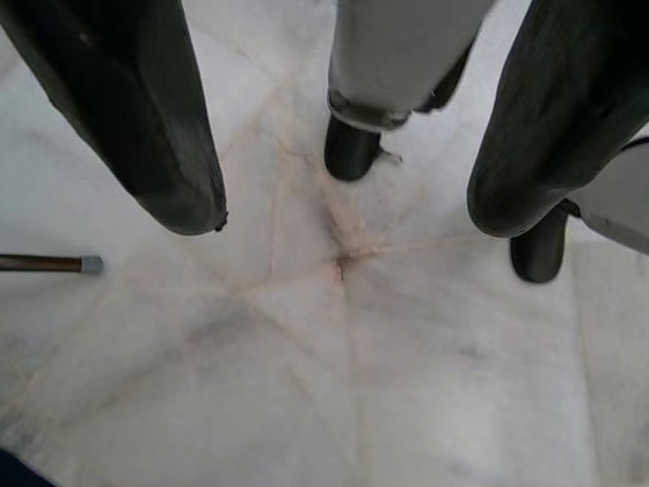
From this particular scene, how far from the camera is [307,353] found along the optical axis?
1.962 ft

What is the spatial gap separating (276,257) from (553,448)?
1.455 ft

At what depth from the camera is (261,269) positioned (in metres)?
0.616

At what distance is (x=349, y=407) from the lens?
586 mm

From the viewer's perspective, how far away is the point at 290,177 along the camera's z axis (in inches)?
24.74

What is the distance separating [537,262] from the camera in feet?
1.968

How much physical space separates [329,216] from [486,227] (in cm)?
51.9

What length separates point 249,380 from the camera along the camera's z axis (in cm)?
59.3

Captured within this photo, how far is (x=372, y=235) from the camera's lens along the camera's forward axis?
61.7cm

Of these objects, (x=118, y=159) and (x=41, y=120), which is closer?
(x=118, y=159)

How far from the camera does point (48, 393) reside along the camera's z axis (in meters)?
0.592

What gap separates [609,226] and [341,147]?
33.8 centimetres

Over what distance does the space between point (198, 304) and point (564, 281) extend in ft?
1.602

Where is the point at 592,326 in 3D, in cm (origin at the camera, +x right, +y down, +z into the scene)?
(35.8, 11.1, 60.0)

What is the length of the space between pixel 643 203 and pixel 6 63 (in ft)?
2.552

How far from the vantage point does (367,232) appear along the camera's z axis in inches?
24.33

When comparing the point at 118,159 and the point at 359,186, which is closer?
the point at 118,159

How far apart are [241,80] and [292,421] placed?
1.519 feet

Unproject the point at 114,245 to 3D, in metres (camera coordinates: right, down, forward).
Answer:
(-0.282, 0.003, 0.621)

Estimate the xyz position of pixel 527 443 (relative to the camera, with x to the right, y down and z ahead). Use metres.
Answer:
(0.268, 0.263, 0.587)
